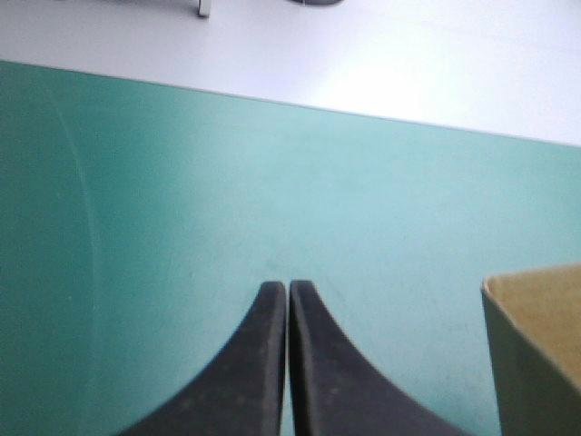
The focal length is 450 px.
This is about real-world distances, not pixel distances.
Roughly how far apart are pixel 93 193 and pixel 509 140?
0.533 m

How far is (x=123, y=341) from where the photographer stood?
1.172 feet

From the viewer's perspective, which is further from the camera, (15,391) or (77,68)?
(77,68)

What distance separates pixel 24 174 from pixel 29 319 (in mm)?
146

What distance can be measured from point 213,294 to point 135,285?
6.6 cm

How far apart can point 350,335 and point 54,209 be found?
0.292 m

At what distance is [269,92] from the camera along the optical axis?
57.5cm

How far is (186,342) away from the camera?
0.367 metres

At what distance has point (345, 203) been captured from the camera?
491 mm

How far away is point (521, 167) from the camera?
595 millimetres

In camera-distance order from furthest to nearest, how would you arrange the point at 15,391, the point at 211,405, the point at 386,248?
the point at 386,248 > the point at 15,391 > the point at 211,405

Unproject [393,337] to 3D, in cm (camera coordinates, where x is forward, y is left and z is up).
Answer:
(41.1, -9.7, -12.9)

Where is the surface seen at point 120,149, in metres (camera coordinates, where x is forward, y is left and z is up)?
(0.467, 0.173, 0.048)

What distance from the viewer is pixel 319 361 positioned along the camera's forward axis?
0.079m

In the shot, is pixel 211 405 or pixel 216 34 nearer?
pixel 211 405

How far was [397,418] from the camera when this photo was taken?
62 mm

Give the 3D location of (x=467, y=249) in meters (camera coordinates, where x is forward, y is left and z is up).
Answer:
(0.492, -0.196, -0.058)

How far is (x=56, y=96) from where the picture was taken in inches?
19.30

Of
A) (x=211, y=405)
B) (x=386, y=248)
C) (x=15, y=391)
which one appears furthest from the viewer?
(x=386, y=248)

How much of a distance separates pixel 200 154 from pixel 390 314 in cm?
25.5

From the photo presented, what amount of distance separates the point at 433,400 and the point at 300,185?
0.240 meters

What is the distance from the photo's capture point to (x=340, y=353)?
82 millimetres
